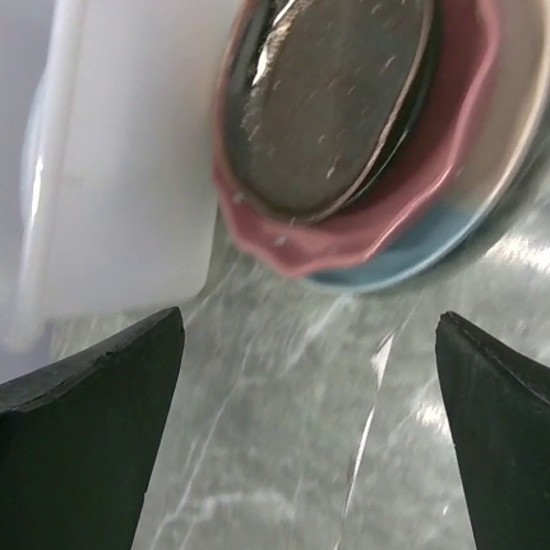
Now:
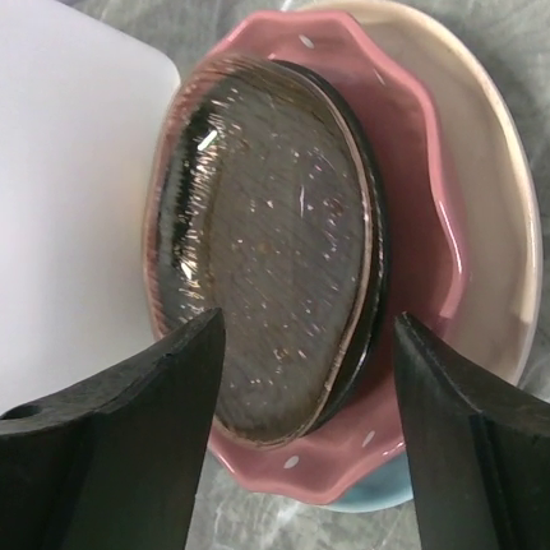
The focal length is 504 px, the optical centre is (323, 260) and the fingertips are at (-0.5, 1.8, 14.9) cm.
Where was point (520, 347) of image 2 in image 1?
[533, 112]
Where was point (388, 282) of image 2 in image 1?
[432, 81]
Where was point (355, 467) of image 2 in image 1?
[389, 224]
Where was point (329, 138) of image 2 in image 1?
out of view
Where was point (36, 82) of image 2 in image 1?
out of view
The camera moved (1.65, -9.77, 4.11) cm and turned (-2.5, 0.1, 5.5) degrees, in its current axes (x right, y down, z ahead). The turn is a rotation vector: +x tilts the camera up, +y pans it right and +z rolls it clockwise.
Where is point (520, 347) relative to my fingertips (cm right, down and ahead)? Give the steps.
Match in image 1: (533, 112)
Lens distortion: small
With the camera's turn undone = (533, 112) rotated by (2.5, -0.1, -5.5) degrees = (519, 68)
Shift in y = 68 - 347 = -279 px
Pixels from centre = 68 - 260 = -192 px
Depth = (focal length × move down - pixels from centre × move ahead) / shift = (504 × (-9.77) - (-192) × 4.11) / (-279) = (-4924.08 - (-789.12)) / (-279) = -4134.96 / (-279) = 14.8 cm
Right of the camera = (x - centre x) × depth / focal length = (520 - 323) × 14.8 / 504 = 5.8 cm
Down from the camera = (y - centre y) × depth / focal length = (347 - 260) × 14.8 / 504 = 2.6 cm
From the fingertips = (right, down, depth) - fingertips = (5.8, 2.6, 14.8) - (-0.5, 1.8, 14.9) = (6.3, 0.8, -0.1) cm
Is that point where the fingertips would close? no
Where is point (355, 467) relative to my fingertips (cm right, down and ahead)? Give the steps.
Match in image 1: (389, 224)
Lens distortion: small
With the camera's turn undone = (389, 224) rotated by (2.5, -0.1, -5.5) degrees = (384, 196)
Shift in y = 196 - 467 = -271 px
Pixels from centre = 196 - 260 = -64 px
Depth = (focal length × move down - pixels from centre × move ahead) / shift = (504 × (-9.77) - (-64) × 4.11) / (-271) = (-4924.08 - (-263.04)) / (-271) = -4661.04 / (-271) = 17.2 cm
Right of the camera = (x - centre x) × depth / focal length = (355 - 323) × 17.2 / 504 = 1.1 cm
Down from the camera = (y - centre y) × depth / focal length = (467 - 260) × 17.2 / 504 = 7.1 cm
From the fingertips = (right, down, depth) - fingertips = (1.1, 7.1, 17.2) - (-0.5, 1.8, 14.9) = (1.6, 5.3, 2.3) cm
Is that point where the fingertips would close? no
